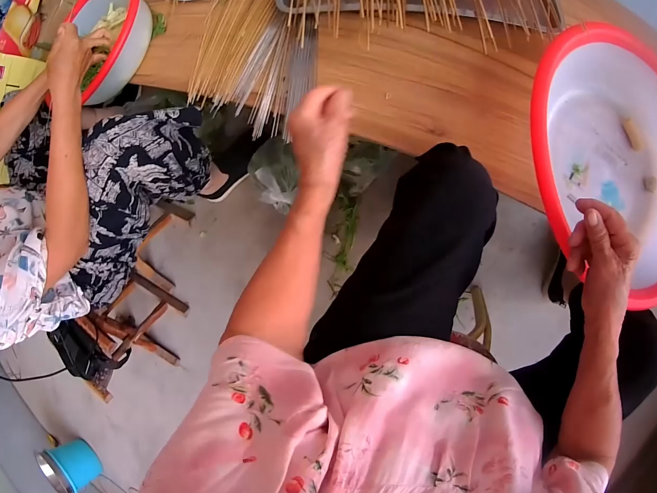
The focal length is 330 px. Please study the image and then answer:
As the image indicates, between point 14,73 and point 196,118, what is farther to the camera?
point 14,73

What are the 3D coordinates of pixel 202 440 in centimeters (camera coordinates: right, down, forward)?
(-7.6, 12.5, 17.0)

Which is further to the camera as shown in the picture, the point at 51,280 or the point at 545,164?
the point at 51,280

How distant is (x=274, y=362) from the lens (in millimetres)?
286

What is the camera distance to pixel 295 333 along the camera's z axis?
0.34 metres

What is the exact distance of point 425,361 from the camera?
0.31 m

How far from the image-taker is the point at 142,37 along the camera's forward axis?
50.0 centimetres

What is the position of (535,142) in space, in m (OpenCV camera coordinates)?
(0.237, -0.110, 0.299)

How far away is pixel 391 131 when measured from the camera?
1.502 feet

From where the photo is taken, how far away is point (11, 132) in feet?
1.37

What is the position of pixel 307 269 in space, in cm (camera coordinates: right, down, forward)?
(-2.3, 2.5, 35.3)

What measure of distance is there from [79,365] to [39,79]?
28.77 inches

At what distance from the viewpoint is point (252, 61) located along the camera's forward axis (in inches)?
19.29

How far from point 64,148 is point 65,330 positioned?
62.0cm

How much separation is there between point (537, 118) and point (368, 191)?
0.46m

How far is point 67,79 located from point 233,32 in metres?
0.31

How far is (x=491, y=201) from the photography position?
0.993 ft

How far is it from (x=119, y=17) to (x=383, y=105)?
0.69 metres

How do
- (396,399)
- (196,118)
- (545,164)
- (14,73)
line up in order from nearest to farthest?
(396,399)
(545,164)
(196,118)
(14,73)

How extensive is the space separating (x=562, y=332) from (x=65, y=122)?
1090 mm

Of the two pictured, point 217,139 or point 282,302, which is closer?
point 282,302

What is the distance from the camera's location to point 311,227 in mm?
343

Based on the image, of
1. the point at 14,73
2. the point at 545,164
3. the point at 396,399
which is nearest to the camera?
the point at 396,399
